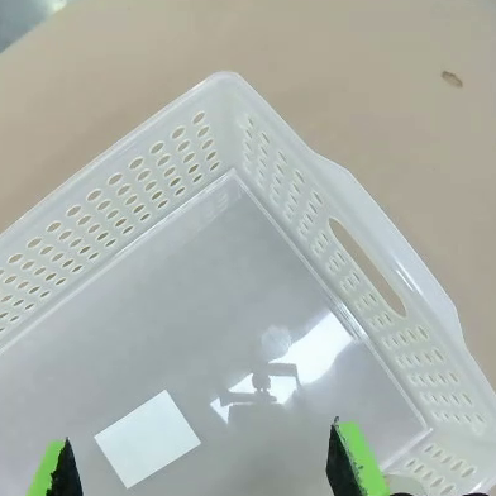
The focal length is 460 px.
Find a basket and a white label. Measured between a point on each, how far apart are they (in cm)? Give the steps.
Basket: pixel (100, 233), depth ≈ 23.1 cm
White label: pixel (147, 437), depth ≈ 24.2 cm
Difference across the image ≈ 11.1 cm
Depth difference = 24.2 - 23.1 = 1.1 cm
Total distance = √(difference across the image² + depth difference²) = √(11.1² + 1.1²) = 11.2 cm
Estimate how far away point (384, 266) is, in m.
0.17
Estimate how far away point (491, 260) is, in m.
0.22
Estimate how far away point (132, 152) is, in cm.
18.8
